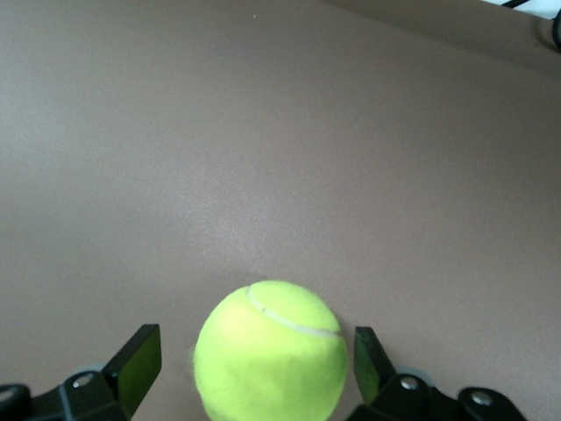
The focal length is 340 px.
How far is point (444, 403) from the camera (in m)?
0.102
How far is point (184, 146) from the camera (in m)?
0.213
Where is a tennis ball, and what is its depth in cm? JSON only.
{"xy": [269, 355], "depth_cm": 14.0}
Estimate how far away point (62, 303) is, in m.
0.196
